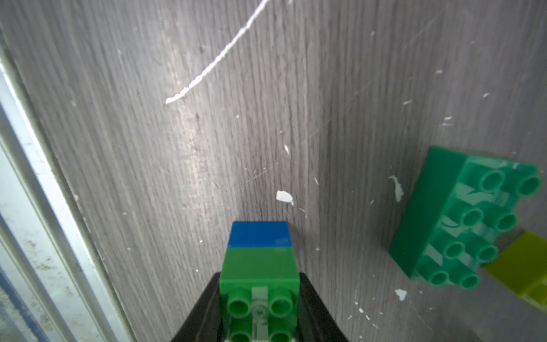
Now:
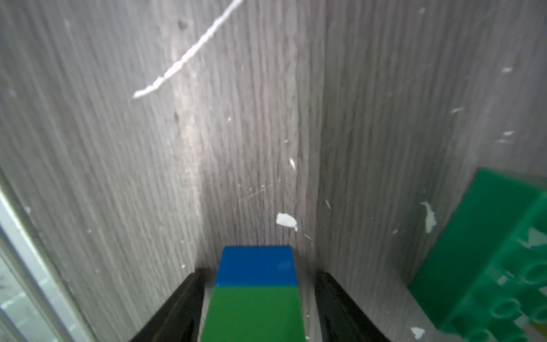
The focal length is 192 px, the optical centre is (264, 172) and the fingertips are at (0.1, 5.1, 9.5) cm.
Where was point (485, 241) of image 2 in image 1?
[437, 201]
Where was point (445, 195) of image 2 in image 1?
[407, 169]
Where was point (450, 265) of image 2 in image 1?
[415, 224]
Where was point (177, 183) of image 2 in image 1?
[196, 169]
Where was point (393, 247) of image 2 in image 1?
[372, 215]
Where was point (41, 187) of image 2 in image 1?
[88, 178]
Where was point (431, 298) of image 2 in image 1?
[404, 255]
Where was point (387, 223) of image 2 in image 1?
[364, 195]
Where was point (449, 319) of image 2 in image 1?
[416, 268]
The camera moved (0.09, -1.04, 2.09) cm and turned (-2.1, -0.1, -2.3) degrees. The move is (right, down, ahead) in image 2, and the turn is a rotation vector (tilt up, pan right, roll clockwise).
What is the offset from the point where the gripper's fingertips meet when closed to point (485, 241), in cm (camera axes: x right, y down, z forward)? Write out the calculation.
Match in image 1: (437, 201)
Lens distortion: small
With the camera's turn undone = (437, 201) rotated by (2.1, 0.1, 2.3) degrees = (435, 201)
Disparity in x = 435 - 485 = -50 px
Pixels from centre = 435 - 264 = 171 px
Depth = (focal length * move right - pixels from centre * move ahead) / disparity = (192 * 0.09 - 171 * 2.09) / (-50) = (17.28 - 357.39) / (-50) = -340.11 / (-50) = 6.8 cm
Right of the camera: about 7.9 cm
Down from the camera: about 2.3 cm
Offset = (right, down, depth) - fingertips = (7.9, 2.3, 6.8) - (0.1, 5.1, 9.5) = (7.8, -2.8, -2.7) cm
Between the fingers? no
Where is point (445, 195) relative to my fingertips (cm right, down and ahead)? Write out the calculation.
Match in image 1: (407, 169)
Lens distortion: small
With the camera's turn undone = (407, 169) rotated by (2.1, 0.1, 2.3) degrees = (408, 168)
Disparity in x = 408 - 445 = -37 px
Pixels from centre = 408 - 264 = 144 px
Depth = (focal length * move right - pixels from centre * move ahead) / disparity = (192 * 0.09 - 144 * 2.09) / (-37) = (17.28 - 300.96) / (-37) = -283.68 / (-37) = 7.7 cm
Right of the camera = (x - centre x) * depth / focal length = (445 - 264) * 7.7 / 192 = 7.3 cm
Down from the camera = (y - centre y) * depth / focal length = (195 - 172) * 7.7 / 192 = 0.9 cm
Offset = (right, down, depth) - fingertips = (7.3, 0.9, 7.7) - (0.1, 5.1, 9.5) = (7.2, -4.2, -1.8) cm
Between the fingers? no
